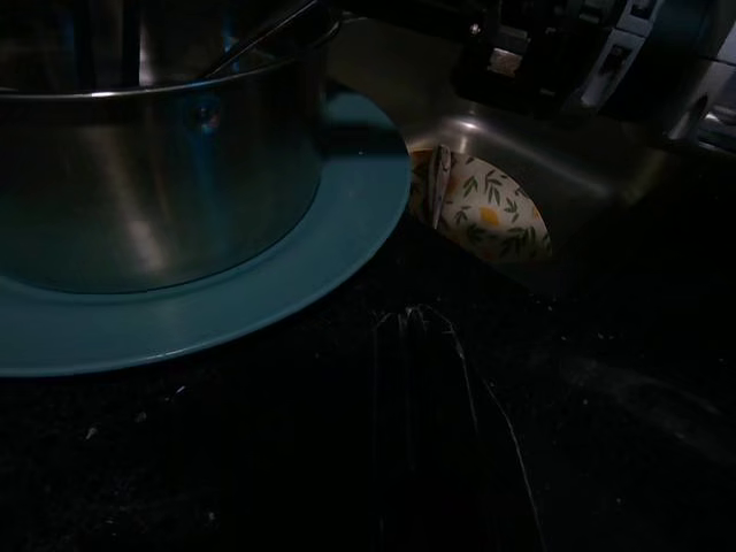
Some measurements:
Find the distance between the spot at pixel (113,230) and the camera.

5.7 in

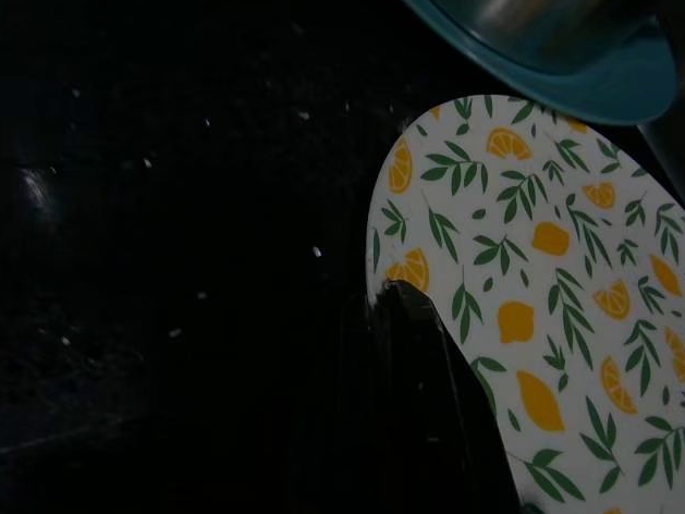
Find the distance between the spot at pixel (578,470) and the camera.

5.1 in

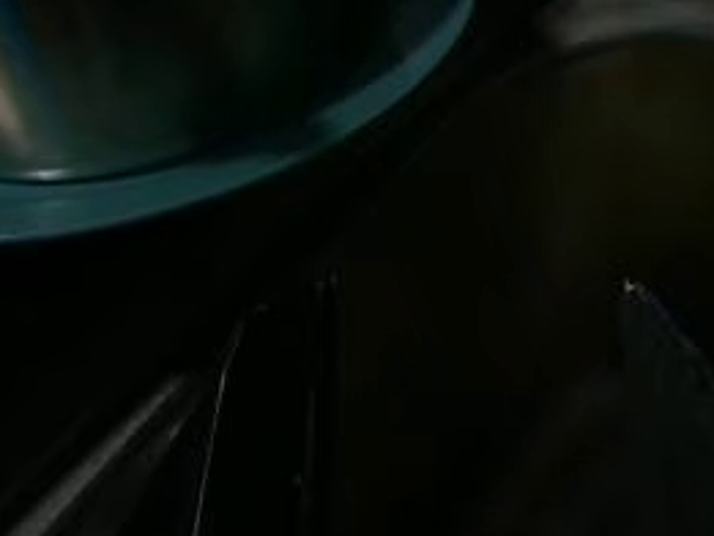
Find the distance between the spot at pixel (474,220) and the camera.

14.2 in

